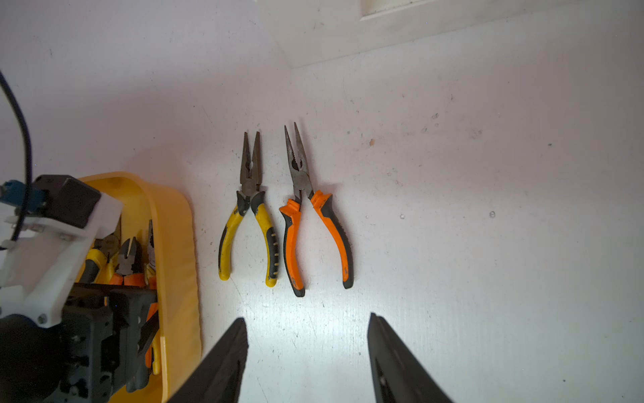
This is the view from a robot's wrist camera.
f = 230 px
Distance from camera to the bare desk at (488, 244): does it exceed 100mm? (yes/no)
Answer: yes
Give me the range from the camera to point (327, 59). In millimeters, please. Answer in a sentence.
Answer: It's 249mm away.
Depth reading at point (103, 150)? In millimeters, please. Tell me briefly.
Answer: 324mm, roughly.
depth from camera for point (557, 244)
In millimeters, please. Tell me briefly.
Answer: Around 200mm.
